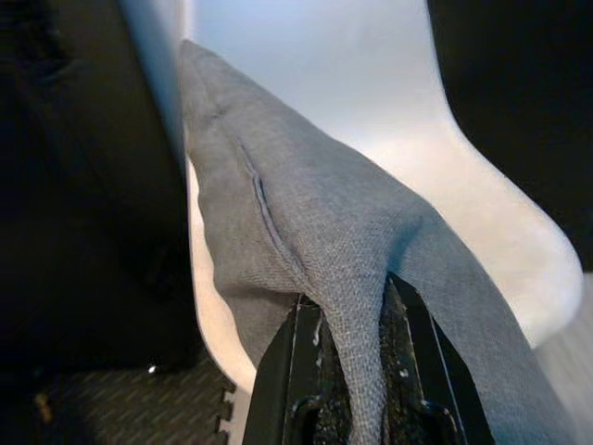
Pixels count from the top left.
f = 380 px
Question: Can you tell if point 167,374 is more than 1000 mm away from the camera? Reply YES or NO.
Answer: NO

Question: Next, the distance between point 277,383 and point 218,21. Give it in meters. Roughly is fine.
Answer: 0.49 m

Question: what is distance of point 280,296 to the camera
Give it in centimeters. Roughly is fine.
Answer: 12 cm

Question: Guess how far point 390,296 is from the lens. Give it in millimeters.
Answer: 89 mm

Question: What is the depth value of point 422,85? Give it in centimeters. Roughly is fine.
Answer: 55 cm

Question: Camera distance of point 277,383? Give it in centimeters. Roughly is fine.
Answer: 7 cm

